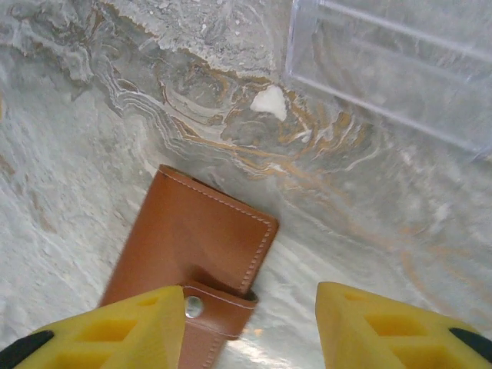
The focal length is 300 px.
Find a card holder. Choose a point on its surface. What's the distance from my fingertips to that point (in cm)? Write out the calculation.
Where the fingertips would meet: at (250, 298), depth ≈ 9.3 cm
Card holder: at (197, 238), depth ≈ 15.3 cm
Forward = object depth - fingertip depth = 15.3 - 9.3 = 6.0 cm
Right of the fingertips ≈ -2.6 cm
Down from the fingertips ≈ -0.8 cm
Total distance = √(forward² + right² + down²) = √(6.0² + (-2.6)² + (-0.8)²) = 6.6 cm
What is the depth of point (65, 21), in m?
0.206
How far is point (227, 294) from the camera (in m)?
0.146
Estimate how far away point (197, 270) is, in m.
0.152
